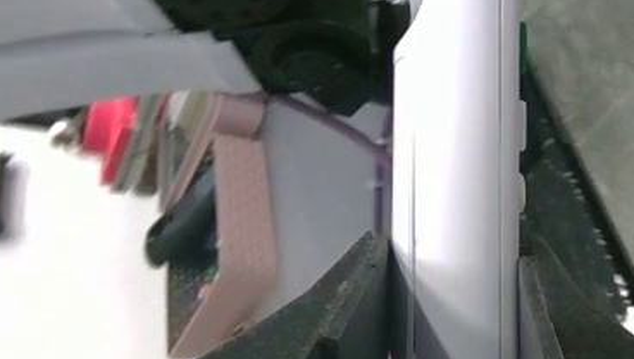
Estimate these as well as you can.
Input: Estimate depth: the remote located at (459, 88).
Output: 123 millimeters.
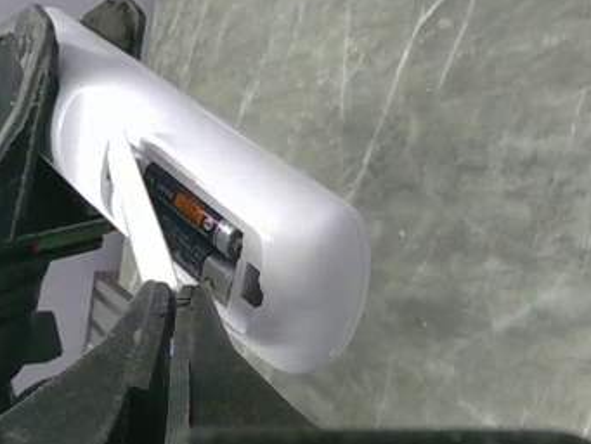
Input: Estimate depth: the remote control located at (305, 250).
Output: 158 millimeters.
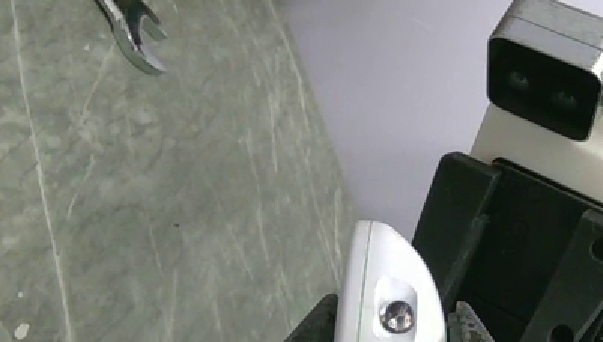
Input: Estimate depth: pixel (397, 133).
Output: 767 millimeters.
